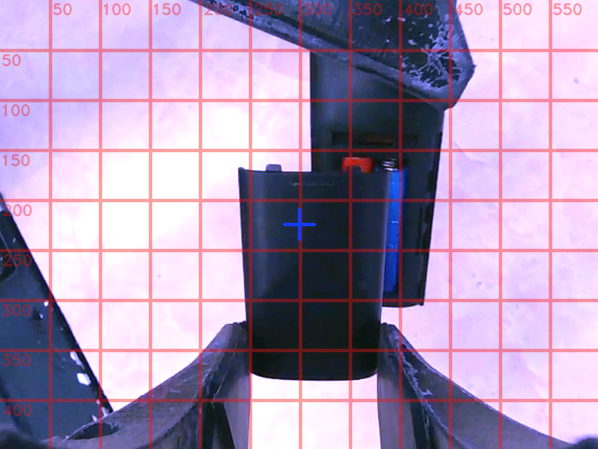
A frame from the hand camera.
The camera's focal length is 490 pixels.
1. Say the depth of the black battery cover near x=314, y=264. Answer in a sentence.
From the viewpoint of this photo, the black battery cover near x=314, y=264 is 0.134 meters away.
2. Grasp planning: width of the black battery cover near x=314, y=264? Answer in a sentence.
The black battery cover near x=314, y=264 has a width of 0.039 meters.
